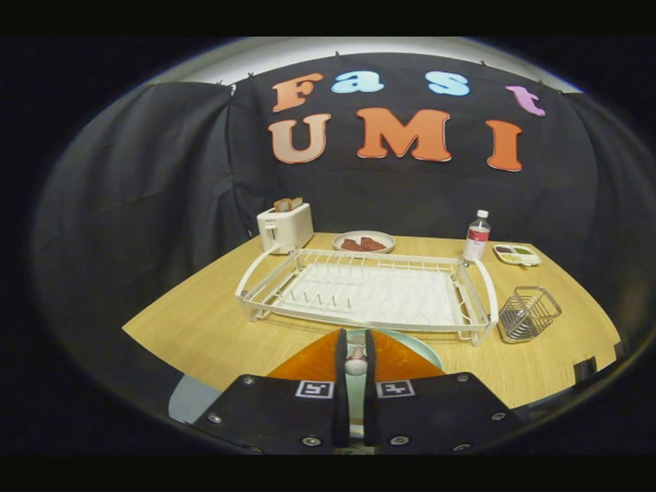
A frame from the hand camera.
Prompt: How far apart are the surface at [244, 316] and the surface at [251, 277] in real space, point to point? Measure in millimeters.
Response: About 167 mm

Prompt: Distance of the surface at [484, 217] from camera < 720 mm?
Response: Yes

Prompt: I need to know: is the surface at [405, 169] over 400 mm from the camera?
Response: Yes

